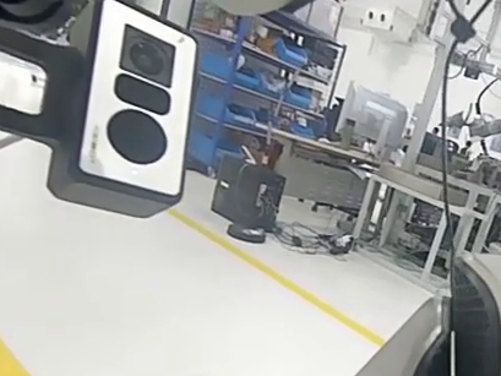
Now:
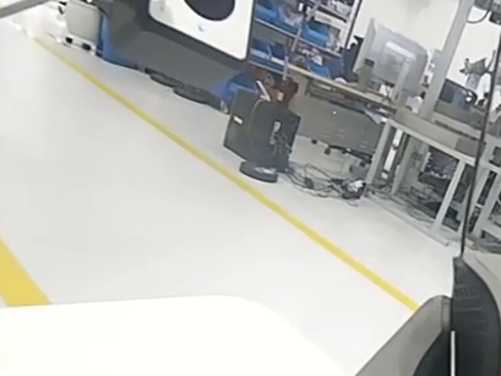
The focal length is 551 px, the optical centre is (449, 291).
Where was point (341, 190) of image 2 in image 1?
[328, 246]
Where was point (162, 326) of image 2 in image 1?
out of view
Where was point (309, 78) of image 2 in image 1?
[293, 141]
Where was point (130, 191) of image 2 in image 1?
[119, 261]
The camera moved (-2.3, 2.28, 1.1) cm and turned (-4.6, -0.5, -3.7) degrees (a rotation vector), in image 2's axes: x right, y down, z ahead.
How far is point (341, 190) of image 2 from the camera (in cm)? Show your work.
Same point in image 1: (328, 246)
Lens distortion: small
Corrected for the turn = (328, 246) rotated by (4.6, 0.5, 3.7) degrees = (336, 194)
Disparity in x = 336 - 341 = -5 px, too small to triangulate
Estimated depth ≈ 399.8 cm
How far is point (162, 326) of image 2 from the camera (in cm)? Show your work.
Same point in image 1: out of view, so can't triangulate
Estimated depth ≈ 48.6 cm
